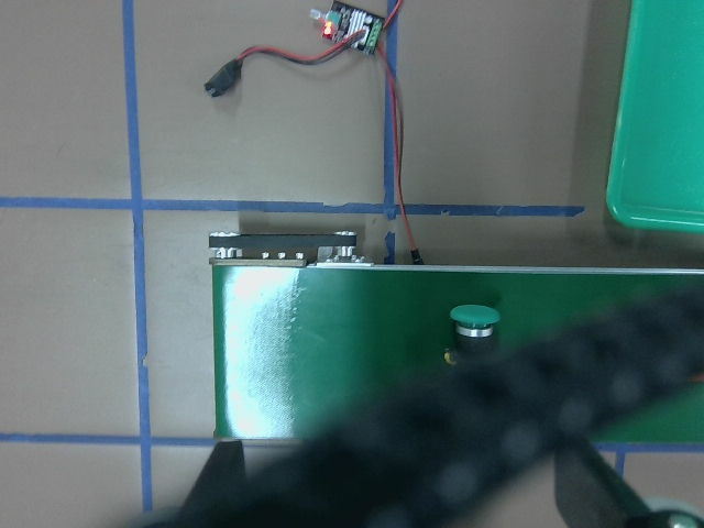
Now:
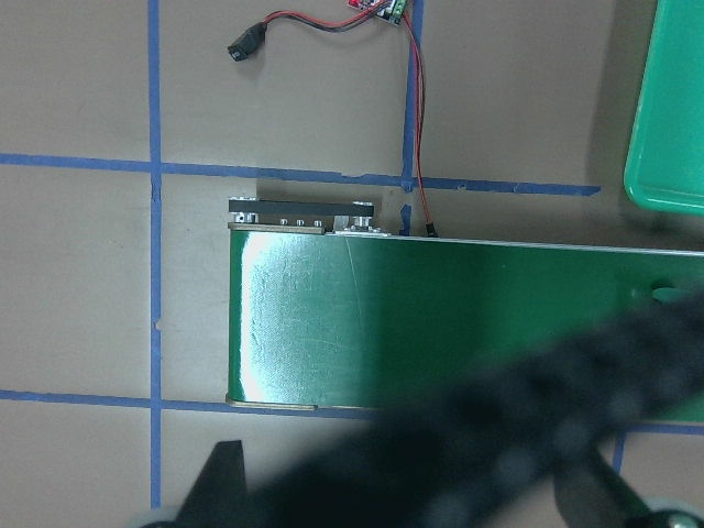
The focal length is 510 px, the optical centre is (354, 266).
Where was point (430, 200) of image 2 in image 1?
[414, 227]
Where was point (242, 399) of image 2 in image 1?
[230, 435]
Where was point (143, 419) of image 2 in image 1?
[133, 457]
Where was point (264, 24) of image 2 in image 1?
[239, 61]
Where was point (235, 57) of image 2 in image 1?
[212, 93]
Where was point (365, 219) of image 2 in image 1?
[349, 249]
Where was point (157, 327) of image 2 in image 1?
[144, 363]
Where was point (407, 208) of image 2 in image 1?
[391, 235]
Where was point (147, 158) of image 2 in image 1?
[129, 196]
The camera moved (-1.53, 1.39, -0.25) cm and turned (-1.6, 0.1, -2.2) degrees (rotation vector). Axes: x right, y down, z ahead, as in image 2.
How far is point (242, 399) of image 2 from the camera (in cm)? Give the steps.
Match in image 1: (230, 435)
Lens distortion: small
Corrected for the turn = (230, 435) rotated by (1.6, -0.1, 2.2) degrees = (224, 415)
Disparity in x = 224 - 242 = -18 px
Pixels from centre = 224 - 354 = -130 px
Depth = (focal length * move right - pixels from centre * move ahead) / disparity = (510 * (-1.53) - (-130) * (-0.25)) / (-18) = (-780.3 - 32.5) / (-18) = -812.8 / (-18) = 45.2 cm
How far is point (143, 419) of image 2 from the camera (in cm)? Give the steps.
Match in image 1: (133, 457)
Lens distortion: small
Corrected for the turn = (133, 457) rotated by (1.6, -0.1, 2.2) degrees = (127, 433)
Disparity in x = 127 - 143 = -16 px
Pixels from centre = 127 - 354 = -227 px
Depth = (focal length * move right - pixels from centre * move ahead) / disparity = (510 * (-1.53) - (-227) * (-0.25)) / (-16) = (-780.3 - 56.75) / (-16) = -837.05 / (-16) = 52.3 cm
